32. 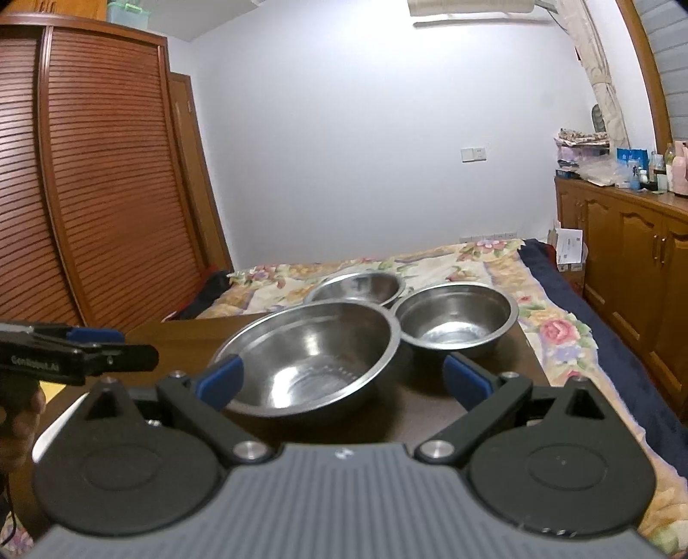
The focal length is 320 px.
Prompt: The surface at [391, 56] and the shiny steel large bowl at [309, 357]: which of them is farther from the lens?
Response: surface at [391, 56]

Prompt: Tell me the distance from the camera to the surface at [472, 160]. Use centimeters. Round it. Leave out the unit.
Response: 186

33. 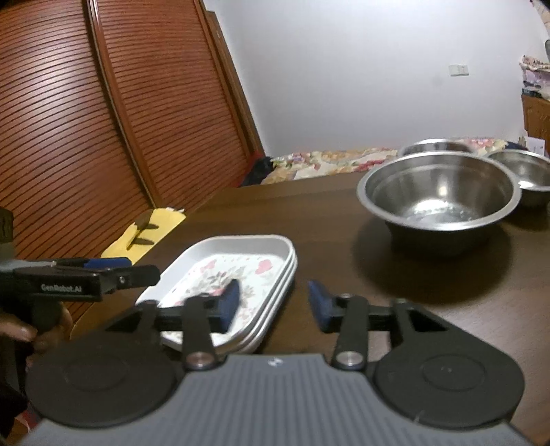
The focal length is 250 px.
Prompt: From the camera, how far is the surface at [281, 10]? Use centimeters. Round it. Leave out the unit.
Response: 161

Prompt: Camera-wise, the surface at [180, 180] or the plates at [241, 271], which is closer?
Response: plates at [241, 271]

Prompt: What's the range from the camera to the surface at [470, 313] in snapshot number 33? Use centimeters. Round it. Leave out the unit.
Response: 14

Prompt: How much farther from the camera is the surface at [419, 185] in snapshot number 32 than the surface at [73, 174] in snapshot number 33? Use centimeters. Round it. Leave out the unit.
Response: 135

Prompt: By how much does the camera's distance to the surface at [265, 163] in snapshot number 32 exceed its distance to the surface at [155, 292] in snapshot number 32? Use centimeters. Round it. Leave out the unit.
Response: 102

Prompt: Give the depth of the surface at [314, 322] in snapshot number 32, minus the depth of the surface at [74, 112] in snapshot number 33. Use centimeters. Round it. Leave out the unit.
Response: -29

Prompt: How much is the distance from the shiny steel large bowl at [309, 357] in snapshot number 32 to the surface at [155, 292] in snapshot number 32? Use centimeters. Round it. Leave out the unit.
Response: 110

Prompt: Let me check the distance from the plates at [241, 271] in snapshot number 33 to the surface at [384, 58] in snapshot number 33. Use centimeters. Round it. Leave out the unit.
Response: 207

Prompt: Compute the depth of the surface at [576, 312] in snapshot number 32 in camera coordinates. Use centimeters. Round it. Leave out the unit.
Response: 73

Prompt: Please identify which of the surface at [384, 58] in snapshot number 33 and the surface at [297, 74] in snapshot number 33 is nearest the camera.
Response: surface at [384, 58] in snapshot number 33

